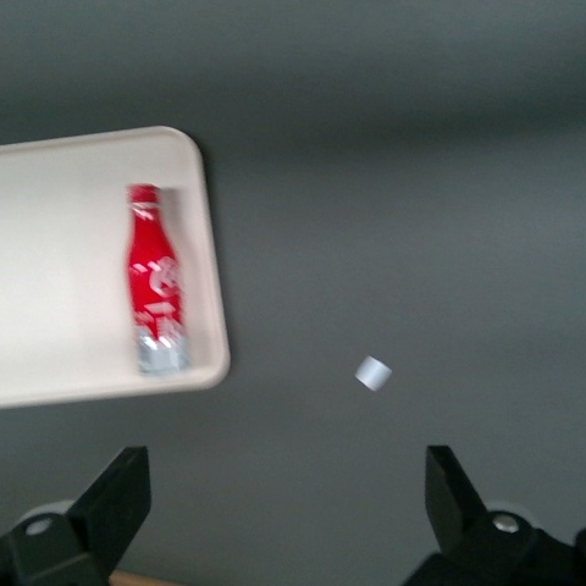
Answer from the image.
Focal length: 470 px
### Can I get the width of the bottle seen at (153, 261), in inches? Format: JSON
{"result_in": 1.9}

### depth from camera for the bottle seen at (153, 261)
Use inches. Format: JSON
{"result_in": 17.8}

### What's the depth to the tray seen at (26, 322), in inches? Format: JSON
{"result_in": 19.5}

### how long is the bottle seen at (153, 261) actually, not in the image
Use inches. Format: JSON
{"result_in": 7.4}

